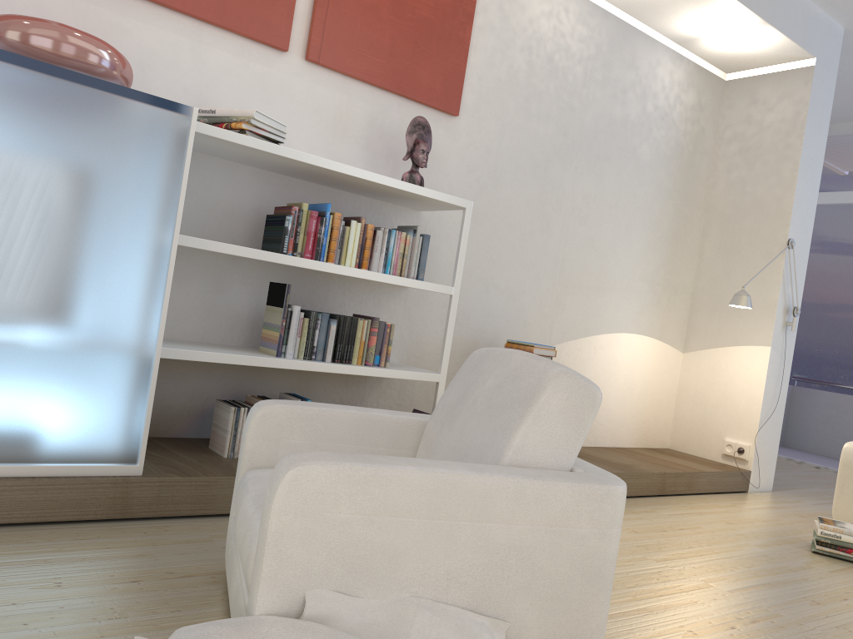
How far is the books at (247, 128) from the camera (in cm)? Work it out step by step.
Edges: (199, 118), (284, 137)
Real size ≈ 39.4 cm
Size in pixels = √((284 − 199)² + (137 − 118)²) = 87 px
Focal length ≈ 740 px
Depth = focal length × real size ÷ size in pixels = 740 × 39.4 ÷ 87 = 335.1 cm
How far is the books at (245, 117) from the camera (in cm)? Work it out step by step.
Edges: (198, 110), (285, 125)
Real size ≈ 40.0 cm
Size in pixels = √((285 − 198)² + (125 − 110)²) = 88 px
Depth = focal length × real size ÷ size in pixels = 740 × 40.0 ÷ 88 = 336.4 cm
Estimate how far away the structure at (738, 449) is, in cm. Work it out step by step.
Edges: (723, 446), (749, 453)
Real size ≈ 19.9 cm
Size in pixels = √((749 − 723)² + (453 − 446)²) = 27 px
Depth = focal length × real size ÷ size in pixels = 740 × 19.9 ÷ 27 = 545.4 cm
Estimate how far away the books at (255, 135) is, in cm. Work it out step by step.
Edges: (223, 126), (282, 141)
Real size ≈ 27.8 cm
Size in pixels = √((282 − 223)² + (141 − 126)²) = 61 px
Depth = focal length × real size ÷ size in pixels = 740 × 27.8 ÷ 61 = 337.2 cm
